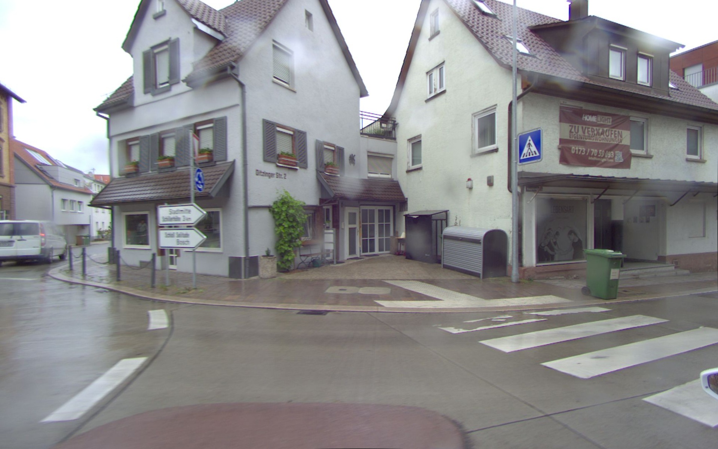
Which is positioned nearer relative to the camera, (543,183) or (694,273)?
(543,183)

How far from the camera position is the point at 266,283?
10.3 m

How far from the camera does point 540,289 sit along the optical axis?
9252 mm

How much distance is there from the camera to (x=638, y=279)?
37.0 feet

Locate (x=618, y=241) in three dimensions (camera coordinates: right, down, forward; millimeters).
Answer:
(8485, 440, 12181)

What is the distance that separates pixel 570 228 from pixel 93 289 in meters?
13.5

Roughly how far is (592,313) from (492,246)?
9.97 feet

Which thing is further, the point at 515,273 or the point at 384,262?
the point at 384,262

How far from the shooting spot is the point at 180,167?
11.6 m

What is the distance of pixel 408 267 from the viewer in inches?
483

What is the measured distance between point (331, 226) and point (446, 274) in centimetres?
529

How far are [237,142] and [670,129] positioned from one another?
15.2 metres

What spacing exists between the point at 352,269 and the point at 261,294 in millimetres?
3048

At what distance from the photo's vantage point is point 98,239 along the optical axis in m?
53.6

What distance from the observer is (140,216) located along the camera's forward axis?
12997 millimetres

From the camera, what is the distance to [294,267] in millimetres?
12155

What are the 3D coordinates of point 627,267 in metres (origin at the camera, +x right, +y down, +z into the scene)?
(8.75, 1.27, 12.13)

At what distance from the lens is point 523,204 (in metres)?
10.4

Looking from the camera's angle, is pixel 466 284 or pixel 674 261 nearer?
pixel 466 284

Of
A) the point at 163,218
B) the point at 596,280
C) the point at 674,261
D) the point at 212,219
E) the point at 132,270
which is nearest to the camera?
the point at 596,280

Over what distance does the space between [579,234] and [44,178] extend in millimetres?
46736

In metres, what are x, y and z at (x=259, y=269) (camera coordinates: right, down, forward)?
(-2.87, 1.16, 10.36)

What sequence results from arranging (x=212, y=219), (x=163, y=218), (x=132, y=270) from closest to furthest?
1. (x=163, y=218)
2. (x=212, y=219)
3. (x=132, y=270)
